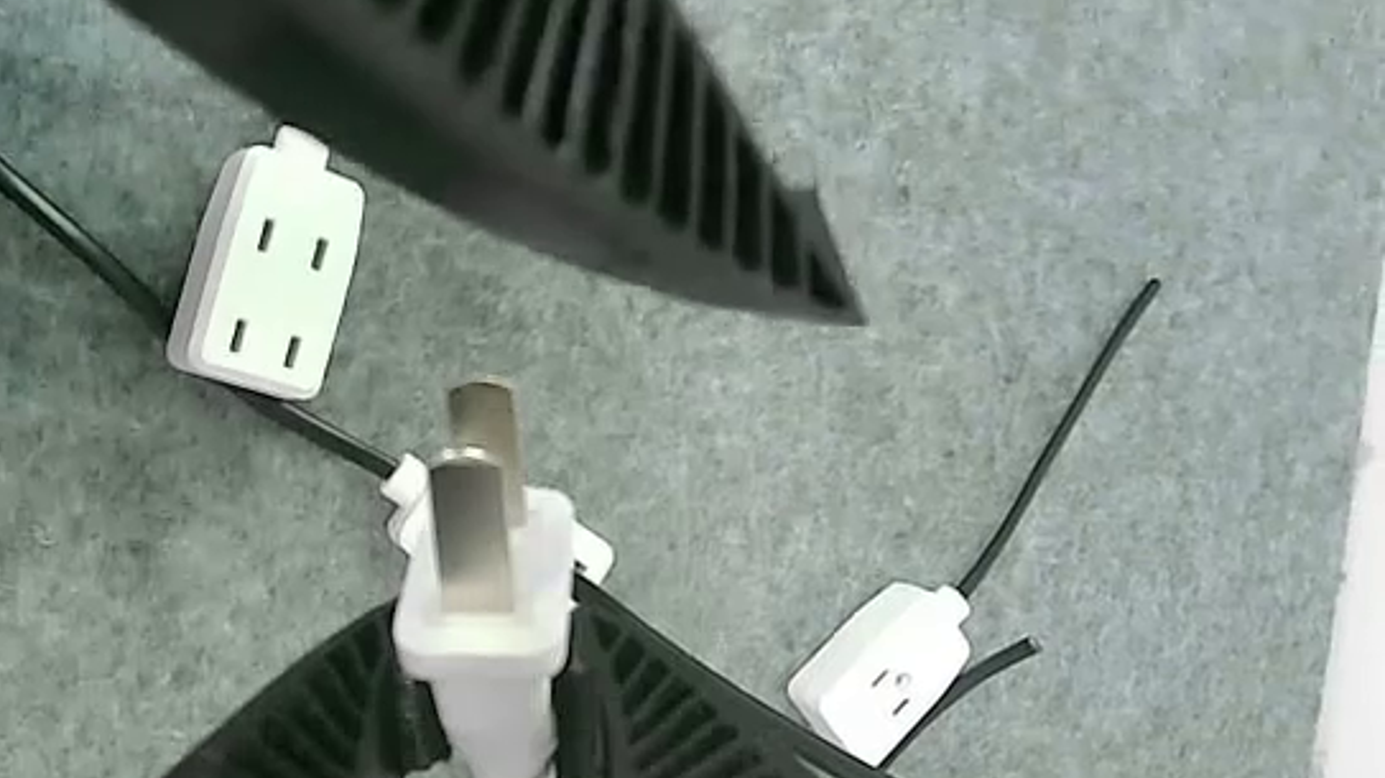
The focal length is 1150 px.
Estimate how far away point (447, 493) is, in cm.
10.3
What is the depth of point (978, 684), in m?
0.368
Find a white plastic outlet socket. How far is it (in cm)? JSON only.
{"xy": [271, 264], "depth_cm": 24.2}
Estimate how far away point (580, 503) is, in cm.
30.1
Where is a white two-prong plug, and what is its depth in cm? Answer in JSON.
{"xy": [478, 562], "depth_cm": 10.7}
